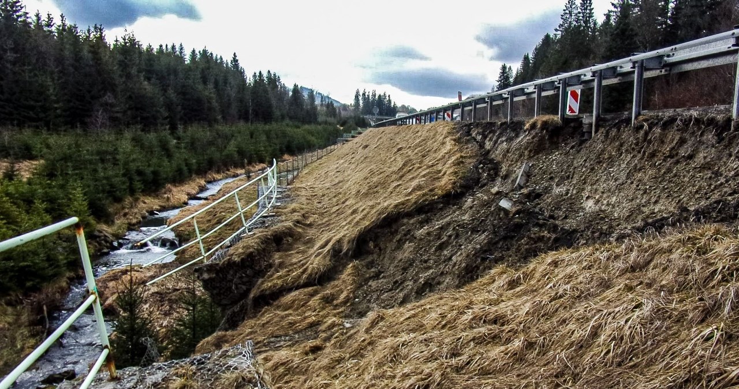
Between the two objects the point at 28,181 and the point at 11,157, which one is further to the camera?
the point at 11,157

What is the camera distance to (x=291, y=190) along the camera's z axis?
1426 centimetres

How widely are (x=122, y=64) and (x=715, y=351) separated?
6550 cm

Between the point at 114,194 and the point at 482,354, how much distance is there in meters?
25.1

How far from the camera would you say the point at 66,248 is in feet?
52.7

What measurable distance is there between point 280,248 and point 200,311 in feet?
6.70

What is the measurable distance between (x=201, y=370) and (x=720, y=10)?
32.0 m

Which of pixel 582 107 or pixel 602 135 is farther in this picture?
pixel 582 107

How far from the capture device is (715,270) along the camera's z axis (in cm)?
300

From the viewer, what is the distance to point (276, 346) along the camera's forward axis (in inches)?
213

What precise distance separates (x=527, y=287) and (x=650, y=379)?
1636mm

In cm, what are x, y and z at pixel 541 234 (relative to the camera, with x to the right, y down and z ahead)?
(202, 46, 520)

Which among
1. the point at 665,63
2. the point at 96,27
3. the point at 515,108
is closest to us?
the point at 665,63

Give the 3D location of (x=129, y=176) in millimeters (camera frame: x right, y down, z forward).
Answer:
(-14345, -1053, 26578)

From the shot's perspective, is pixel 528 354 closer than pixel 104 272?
Yes

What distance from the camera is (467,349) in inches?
137

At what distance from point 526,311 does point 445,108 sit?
48.4ft

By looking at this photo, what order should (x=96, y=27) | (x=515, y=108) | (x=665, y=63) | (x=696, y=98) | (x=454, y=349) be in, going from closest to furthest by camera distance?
(x=454, y=349) → (x=665, y=63) → (x=696, y=98) → (x=515, y=108) → (x=96, y=27)

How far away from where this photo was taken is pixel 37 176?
21.0 m

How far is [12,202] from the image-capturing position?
56.7ft

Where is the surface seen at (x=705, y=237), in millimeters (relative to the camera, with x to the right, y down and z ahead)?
(2551, 327, 3377)

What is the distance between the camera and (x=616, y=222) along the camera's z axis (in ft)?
15.3

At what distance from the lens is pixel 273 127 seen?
63.9 metres
